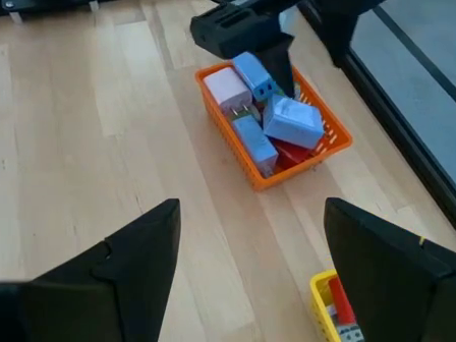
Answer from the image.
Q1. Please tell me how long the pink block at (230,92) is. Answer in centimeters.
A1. 5.1cm end to end.

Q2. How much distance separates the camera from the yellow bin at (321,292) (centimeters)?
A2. That's 28.3cm.

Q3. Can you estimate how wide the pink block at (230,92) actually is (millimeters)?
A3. Just about 35mm.

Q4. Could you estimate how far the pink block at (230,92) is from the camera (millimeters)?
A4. About 353mm from the camera.

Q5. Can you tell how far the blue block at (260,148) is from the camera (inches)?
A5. About 13.2in from the camera.

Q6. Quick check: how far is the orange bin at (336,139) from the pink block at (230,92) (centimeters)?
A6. The distance is about 12.3cm.

